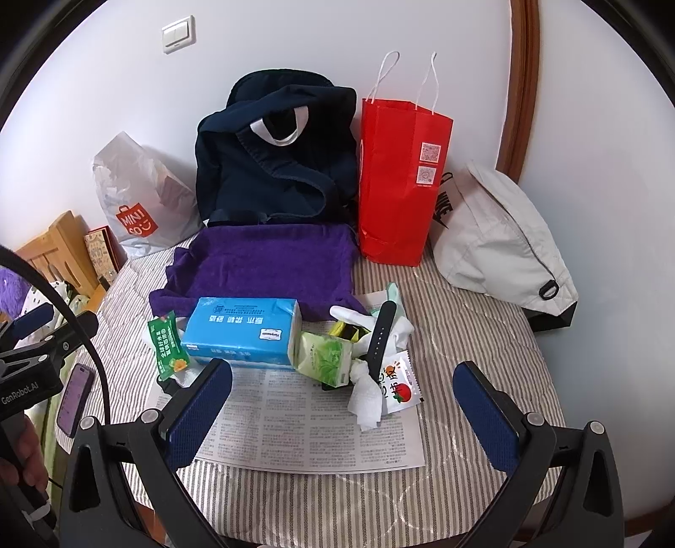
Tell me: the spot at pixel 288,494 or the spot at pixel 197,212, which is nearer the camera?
the spot at pixel 288,494
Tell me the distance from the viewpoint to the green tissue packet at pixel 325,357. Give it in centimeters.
29.3 cm
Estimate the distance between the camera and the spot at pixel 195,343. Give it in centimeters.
29.6 cm
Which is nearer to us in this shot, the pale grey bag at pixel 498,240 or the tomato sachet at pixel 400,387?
the tomato sachet
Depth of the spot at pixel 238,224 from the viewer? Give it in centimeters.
51.8 cm
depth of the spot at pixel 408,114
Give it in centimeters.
29.0 cm
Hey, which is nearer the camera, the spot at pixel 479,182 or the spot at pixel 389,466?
the spot at pixel 389,466
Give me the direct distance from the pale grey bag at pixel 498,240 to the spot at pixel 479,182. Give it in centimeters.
14.5 cm
